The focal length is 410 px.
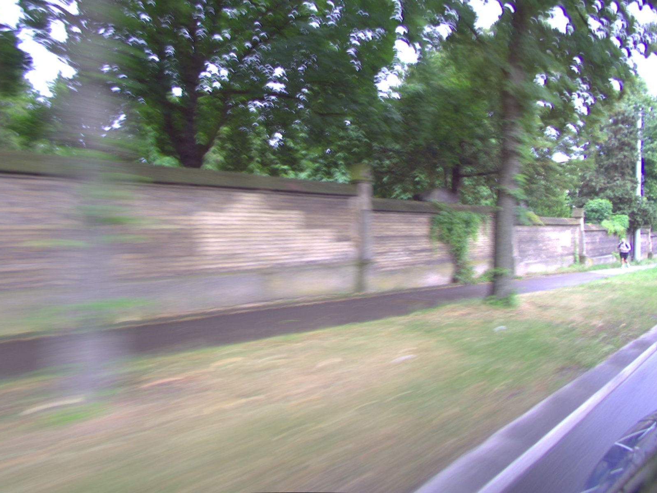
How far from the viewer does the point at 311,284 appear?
9.25m

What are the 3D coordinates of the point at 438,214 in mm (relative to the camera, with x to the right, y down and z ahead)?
(3308, -928, 12630)

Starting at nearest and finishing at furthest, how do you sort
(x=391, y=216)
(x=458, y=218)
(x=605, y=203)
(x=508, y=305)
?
(x=508, y=305) < (x=391, y=216) < (x=458, y=218) < (x=605, y=203)

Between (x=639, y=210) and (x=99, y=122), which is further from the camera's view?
(x=639, y=210)

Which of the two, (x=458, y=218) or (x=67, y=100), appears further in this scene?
(x=458, y=218)

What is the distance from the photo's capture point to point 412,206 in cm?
1177

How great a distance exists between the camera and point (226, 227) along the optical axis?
25.4ft

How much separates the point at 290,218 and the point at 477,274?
8382 millimetres

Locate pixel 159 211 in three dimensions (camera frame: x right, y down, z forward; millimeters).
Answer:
(-2894, -571, 6793)

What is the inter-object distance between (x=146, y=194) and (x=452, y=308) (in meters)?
5.99

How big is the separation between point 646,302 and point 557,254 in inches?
440

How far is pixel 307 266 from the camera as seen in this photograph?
9.13 meters

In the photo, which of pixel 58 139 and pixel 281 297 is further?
pixel 58 139

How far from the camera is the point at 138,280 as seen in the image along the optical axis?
6549mm

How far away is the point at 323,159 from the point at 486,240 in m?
6.96

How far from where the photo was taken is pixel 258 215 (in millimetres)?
8230

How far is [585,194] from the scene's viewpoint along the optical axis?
33.1 meters

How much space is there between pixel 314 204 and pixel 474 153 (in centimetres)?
889

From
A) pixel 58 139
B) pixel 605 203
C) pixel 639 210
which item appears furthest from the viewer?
pixel 639 210

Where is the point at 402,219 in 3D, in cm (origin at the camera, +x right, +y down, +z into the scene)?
(206, -74, 1160)

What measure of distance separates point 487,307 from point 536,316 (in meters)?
0.82

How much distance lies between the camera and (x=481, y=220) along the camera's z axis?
13793 mm

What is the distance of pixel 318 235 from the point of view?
9.40 metres
